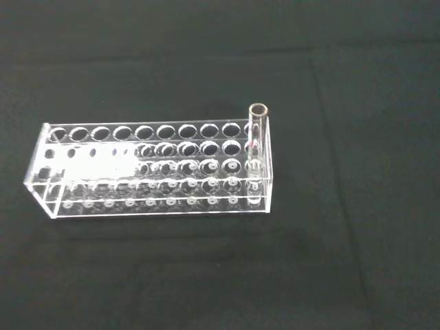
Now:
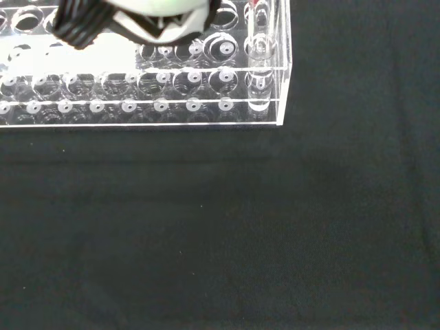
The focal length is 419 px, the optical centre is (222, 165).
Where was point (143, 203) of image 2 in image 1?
[181, 263]
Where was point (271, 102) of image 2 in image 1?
[262, 198]
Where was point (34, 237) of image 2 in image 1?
[110, 287]
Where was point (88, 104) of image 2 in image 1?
[144, 200]
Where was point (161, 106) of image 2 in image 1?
[192, 201]
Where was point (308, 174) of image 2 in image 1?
[287, 243]
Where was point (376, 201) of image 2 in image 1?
[330, 259]
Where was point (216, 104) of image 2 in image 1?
[227, 199]
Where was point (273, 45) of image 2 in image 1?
[262, 165]
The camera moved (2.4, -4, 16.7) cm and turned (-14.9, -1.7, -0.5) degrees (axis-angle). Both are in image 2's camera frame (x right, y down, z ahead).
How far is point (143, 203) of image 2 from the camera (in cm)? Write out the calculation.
Same point in image 1: (181, 263)
Lens distortion: small
Corrected for the turn = (181, 263) rotated by (14.9, 1.7, 0.5) degrees = (194, 152)
Disparity in x = 194 - 143 = 51 px
Pixels from centre = 194 - 222 = -28 px
Depth = (focal length * move right - pixels from centre * move ahead) / disparity = (419 * 2.4 - (-28) * 16.7) / 51 = (1005.6 - (-467.6)) / 51 = 1473.2 / 51 = 28.9 cm
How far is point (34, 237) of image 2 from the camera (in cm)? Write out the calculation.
Same point in image 1: (110, 287)
Lens distortion: small
Corrected for the turn = (110, 287) rotated by (14.9, 1.7, 0.5) degrees = (127, 173)
Disparity in x = 127 - 34 = 93 px
Pixels from centre = 127 - 222 = -95 px
Depth = (focal length * move right - pixels from centre * move ahead) / disparity = (419 * 2.4 - (-95) * 16.7) / 93 = (1005.6 - (-1586.5)) / 93 = 2592.1 / 93 = 27.9 cm
